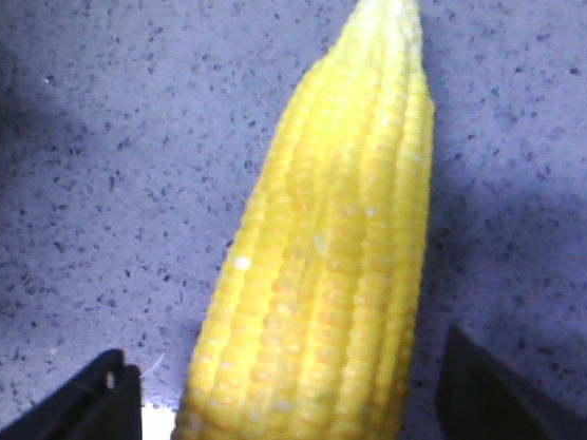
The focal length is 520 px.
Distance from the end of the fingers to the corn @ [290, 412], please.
0.013 metres
